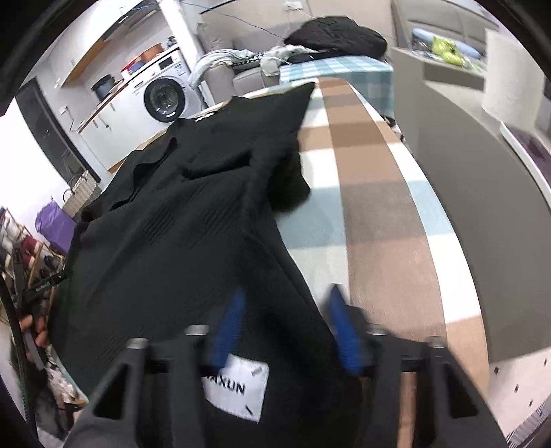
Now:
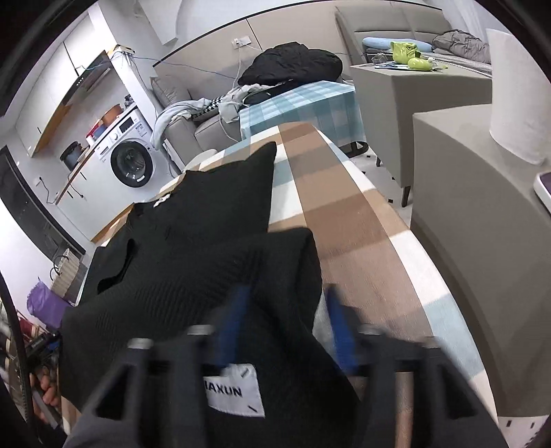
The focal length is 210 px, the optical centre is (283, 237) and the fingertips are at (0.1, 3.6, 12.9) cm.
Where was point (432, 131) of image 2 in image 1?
[440, 98]
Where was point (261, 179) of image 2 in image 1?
[300, 101]
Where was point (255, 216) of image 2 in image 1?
[287, 131]
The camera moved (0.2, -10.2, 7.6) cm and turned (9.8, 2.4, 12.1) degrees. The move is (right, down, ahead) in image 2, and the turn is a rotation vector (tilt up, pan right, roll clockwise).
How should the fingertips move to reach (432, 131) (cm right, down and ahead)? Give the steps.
Match in image 1: (440, 98)
Lens distortion: too large to triangulate
Estimated depth ≈ 17.5 cm
Right of the camera ≈ 17.4 cm
Down from the camera ≈ -12.3 cm
Offset = (right, down, depth) − fingertips = (17.4, -12.3, 17.5) − (0.1, 3.6, 12.9) = (17.3, -15.9, 4.6) cm
Is that point where the fingertips would close? no
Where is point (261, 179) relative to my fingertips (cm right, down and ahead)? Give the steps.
Match in image 1: (300, 101)
Lens distortion: too large to triangulate
Estimated depth ≈ 26.9 cm
Right of the camera ≈ -2.9 cm
Down from the camera ≈ -7.6 cm
Offset = (right, down, depth) − fingertips = (-2.9, -7.6, 26.9) − (0.1, 3.6, 12.9) = (-3.0, -11.2, 14.0) cm
Is that point where the fingertips would close? no
